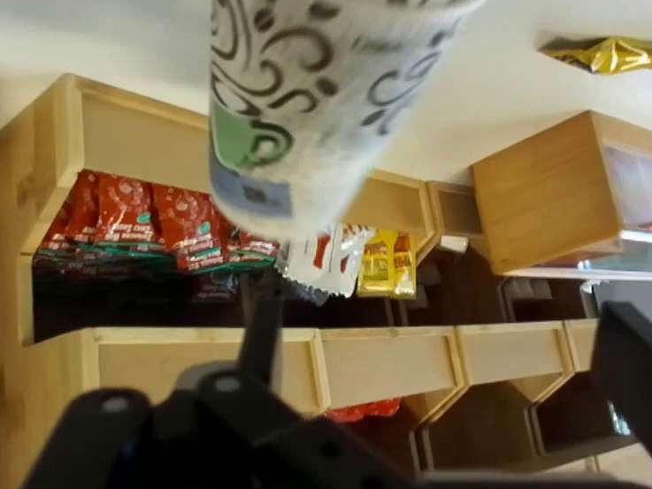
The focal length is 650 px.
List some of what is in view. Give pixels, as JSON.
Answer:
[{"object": "blurred cup", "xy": [328, 75]}]

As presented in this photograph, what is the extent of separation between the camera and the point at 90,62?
306 millimetres

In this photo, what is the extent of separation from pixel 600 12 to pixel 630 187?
161 mm

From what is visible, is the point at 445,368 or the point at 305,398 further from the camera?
the point at 445,368

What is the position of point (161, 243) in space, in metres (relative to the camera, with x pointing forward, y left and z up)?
(0.355, 0.091, 0.000)

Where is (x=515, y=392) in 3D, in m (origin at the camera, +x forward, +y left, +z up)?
(0.650, -0.189, -0.148)

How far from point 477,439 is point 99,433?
571 millimetres

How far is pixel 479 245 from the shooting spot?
1.851 feet

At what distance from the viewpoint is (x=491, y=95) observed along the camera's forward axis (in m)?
0.402

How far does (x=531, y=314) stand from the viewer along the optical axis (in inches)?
24.66

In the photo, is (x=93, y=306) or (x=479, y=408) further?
(x=479, y=408)

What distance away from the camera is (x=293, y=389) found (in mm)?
381

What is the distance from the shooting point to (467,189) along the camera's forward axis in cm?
54.5

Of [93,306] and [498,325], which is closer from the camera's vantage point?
[93,306]

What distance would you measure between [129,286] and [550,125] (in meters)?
0.307

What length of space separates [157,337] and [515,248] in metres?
0.285

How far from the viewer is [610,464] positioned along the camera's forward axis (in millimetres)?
637

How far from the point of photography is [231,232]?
389 millimetres
